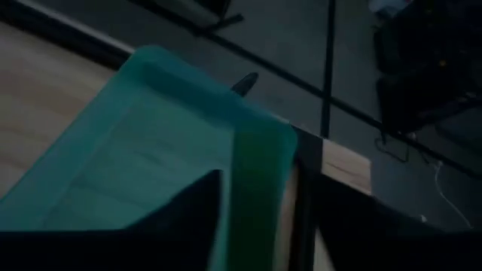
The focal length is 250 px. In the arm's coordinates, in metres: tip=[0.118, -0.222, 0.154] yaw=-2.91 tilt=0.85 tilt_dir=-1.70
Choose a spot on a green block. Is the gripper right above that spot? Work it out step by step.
Green block: pixel (259, 196)
Going straight down, the gripper lands at: (193, 215)
Gap right in the image: about 0.069 m
Gap up in the image: about 0.022 m
Image right, in the arm's axes = (cos(yaw), sin(yaw)) = (cos(-2.91), sin(-2.91)) = (-0.973, -0.230)
Image up, in the arm's axes = (-sin(yaw), cos(yaw)) = (0.230, -0.973)
Move = gap right * image right + gap up * image up = 0.069 * (-0.973, -0.230) + 0.022 * (0.230, -0.973) = (-0.062, -0.037) m
New position = tip + move = (0.118, -0.222) + (-0.062, -0.037) = (0.056, -0.259) m
Length of the move = sqrt((-0.062)^2 + (-0.037)^2) = 0.072 m
Lined up (within 0.02 m)? 0.072 >= 0.02, so no
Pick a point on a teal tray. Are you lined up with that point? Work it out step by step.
Teal tray: pixel (143, 157)
Going straight down, the gripper lands at: (193, 215)
Gap right in the image: about -0.057 m
Gap up in the image: about 0.056 m
Image right, in the arm's axes = (cos(yaw), sin(yaw)) = (cos(-2.91), sin(-2.91)) = (-0.973, -0.230)
Image up, in the arm's axes = (-sin(yaw), cos(yaw)) = (0.230, -0.973)
Move = gap right * image right + gap up * image up = -0.057 * (-0.973, -0.230) + 0.056 * (0.230, -0.973) = (0.068, -0.041) m
New position = tip + move = (0.118, -0.222) + (0.068, -0.041) = (0.186, -0.263) m
Length of the move = sqrt(0.068^2 + (-0.041)^2) = 0.079 m
Lined up (within 0.02 m)? 0.079 >= 0.02, so no
